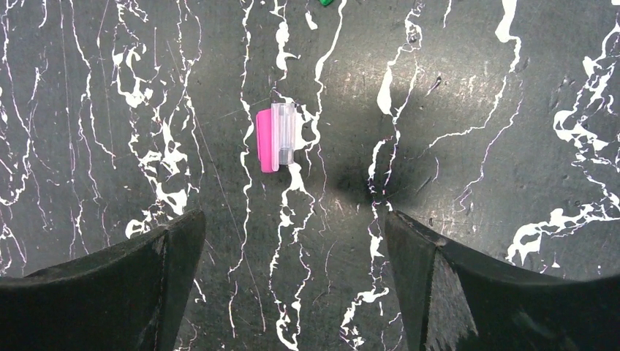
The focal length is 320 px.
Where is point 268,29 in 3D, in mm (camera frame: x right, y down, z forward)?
(-27, -95, 201)

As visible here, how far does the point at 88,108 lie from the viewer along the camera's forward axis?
0.809 feet

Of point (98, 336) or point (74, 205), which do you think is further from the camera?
point (74, 205)

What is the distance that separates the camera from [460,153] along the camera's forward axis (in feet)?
0.626

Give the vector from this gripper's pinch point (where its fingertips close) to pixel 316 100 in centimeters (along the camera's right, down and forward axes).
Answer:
(1.1, -6.8, 5.5)

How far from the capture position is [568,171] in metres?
0.179

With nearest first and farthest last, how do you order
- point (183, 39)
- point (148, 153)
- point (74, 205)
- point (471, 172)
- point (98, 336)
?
point (98, 336), point (471, 172), point (183, 39), point (148, 153), point (74, 205)

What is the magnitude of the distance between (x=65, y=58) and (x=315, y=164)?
21.1 centimetres

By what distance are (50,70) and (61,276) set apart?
10.00 inches

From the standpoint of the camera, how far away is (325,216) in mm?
220

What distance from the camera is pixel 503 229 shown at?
0.195 meters

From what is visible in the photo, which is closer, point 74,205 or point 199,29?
point 199,29

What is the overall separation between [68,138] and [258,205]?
172mm

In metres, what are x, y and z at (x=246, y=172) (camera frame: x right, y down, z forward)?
(-0.046, -0.004, 0.227)

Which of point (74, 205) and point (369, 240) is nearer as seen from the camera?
point (369, 240)

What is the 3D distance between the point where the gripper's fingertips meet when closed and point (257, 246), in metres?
0.100

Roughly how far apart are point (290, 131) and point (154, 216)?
0.138 metres

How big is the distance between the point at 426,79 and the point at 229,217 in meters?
0.165

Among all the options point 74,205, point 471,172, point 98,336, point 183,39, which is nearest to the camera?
point 98,336

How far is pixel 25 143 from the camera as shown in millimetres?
270

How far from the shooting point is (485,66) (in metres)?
0.178

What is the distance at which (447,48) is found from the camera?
18.0cm

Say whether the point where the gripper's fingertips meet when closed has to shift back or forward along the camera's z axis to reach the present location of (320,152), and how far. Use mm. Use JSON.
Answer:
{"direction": "forward", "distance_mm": 62}

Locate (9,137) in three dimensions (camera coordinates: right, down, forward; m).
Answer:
(-0.262, -0.036, 0.273)

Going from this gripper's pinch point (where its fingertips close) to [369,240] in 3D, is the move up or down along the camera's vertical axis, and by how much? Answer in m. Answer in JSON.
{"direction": "down", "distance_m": 0.025}

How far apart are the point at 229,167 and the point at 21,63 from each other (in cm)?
19.3

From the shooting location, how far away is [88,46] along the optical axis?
0.768 ft
